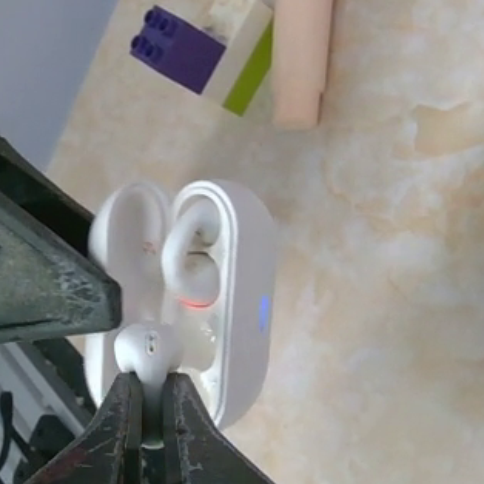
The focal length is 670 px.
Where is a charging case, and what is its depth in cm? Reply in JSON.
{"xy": [222, 329], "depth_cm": 16.4}
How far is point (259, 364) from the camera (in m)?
0.17
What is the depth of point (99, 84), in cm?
54.9
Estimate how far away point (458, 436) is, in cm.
30.4
